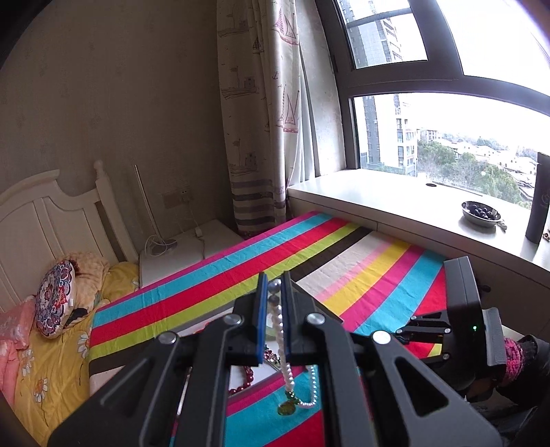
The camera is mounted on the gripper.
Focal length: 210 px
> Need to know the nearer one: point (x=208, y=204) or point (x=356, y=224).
point (x=356, y=224)
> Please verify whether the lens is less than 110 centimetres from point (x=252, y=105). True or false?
true
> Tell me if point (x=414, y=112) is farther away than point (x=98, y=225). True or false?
false
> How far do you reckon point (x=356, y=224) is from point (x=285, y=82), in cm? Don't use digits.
fifty-five centimetres
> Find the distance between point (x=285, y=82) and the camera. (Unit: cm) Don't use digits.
sixty-three centimetres
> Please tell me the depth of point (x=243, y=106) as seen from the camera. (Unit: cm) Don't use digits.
eighty-four centimetres
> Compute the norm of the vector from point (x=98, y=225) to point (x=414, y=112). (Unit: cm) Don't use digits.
one hundred fifty-eight centimetres
